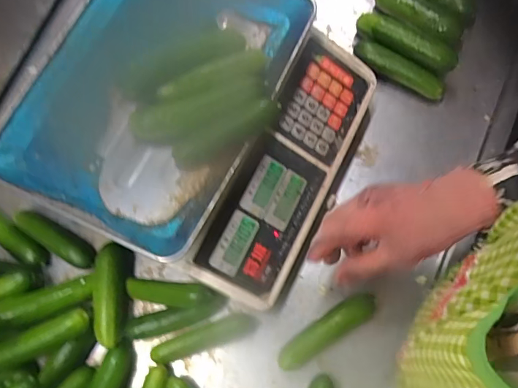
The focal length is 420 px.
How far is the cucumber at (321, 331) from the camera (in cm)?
47.2
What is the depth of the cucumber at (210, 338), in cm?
47.9
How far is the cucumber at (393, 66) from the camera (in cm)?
53.6
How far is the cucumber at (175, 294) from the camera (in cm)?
46.7
